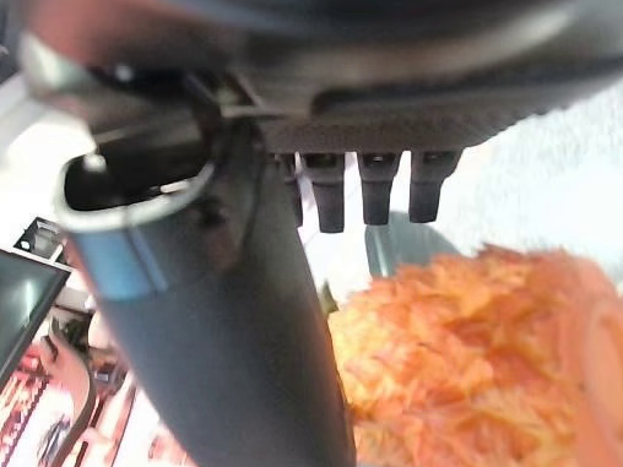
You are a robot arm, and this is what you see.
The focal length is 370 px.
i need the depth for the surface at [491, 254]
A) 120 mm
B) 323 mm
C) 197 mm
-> A
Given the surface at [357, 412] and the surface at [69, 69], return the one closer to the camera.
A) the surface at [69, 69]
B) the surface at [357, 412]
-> A
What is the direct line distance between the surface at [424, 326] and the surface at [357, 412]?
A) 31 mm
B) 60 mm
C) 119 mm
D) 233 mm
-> A
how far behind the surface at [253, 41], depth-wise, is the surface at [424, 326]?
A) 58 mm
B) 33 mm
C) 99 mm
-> A
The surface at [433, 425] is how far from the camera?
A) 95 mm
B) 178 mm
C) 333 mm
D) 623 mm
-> A
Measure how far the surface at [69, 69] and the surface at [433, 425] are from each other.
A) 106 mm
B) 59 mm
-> A
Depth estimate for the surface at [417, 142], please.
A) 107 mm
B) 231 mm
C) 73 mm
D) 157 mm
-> C
